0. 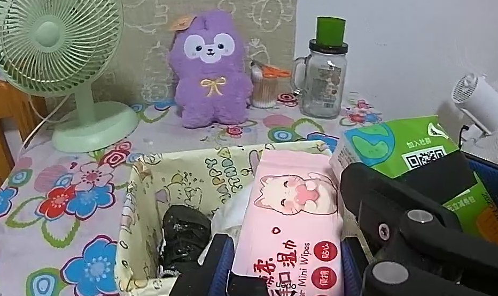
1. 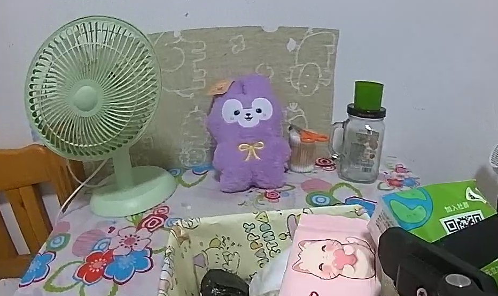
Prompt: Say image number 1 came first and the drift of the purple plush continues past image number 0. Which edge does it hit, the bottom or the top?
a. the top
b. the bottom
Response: a. the top

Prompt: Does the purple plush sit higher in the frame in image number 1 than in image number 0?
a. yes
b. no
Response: b. no

